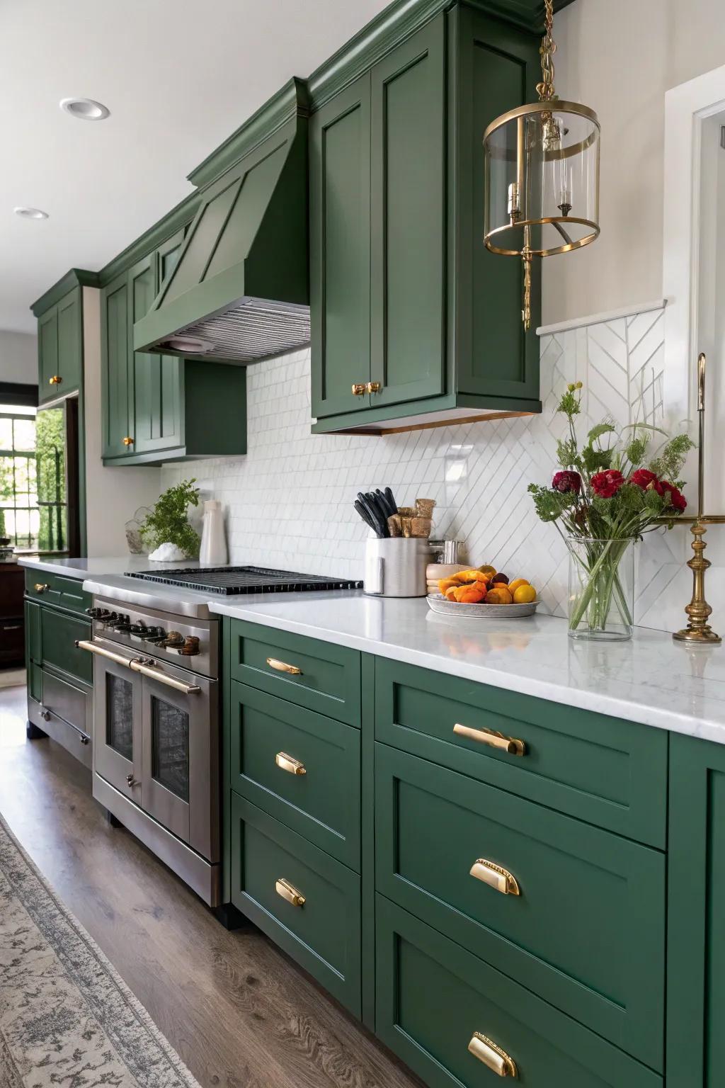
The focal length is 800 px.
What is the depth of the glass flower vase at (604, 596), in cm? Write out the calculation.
Endpoints: (598, 540), (598, 640)
Actual size ≈ 21.3 cm
Apparent size = 640 - 540 = 100 px
Depth = focal length · actual size / apparent size = 800 · 21.3 / 100 = 170.4 cm
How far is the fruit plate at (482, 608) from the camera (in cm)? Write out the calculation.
Endpoints: (428, 604), (536, 611)
Actual size ≈ 27.4 cm
Apparent size = √((536 - 428)² + (611 - 604)²) = 108 px
Depth = focal length · actual size / apparent size = 800 · 27.4 / 108 = 203.0 cm
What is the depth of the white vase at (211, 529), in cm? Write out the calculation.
Endpoints: (214, 499), (213, 567)
Actual size ≈ 34.3 cm
Apparent size = √((214 - 213)² + (567 - 499)²) = 68 px
Depth = focal length · actual size / apparent size = 800 · 34.3 / 68 = 403.5 cm
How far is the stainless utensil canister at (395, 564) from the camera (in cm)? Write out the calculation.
Endpoints: (364, 563), (428, 563)
Actual size ≈ 19.8 cm
Apparent size = 428 - 364 = 64 px
Depth = focal length · actual size / apparent size = 800 · 19.8 / 64 = 247.5 cm
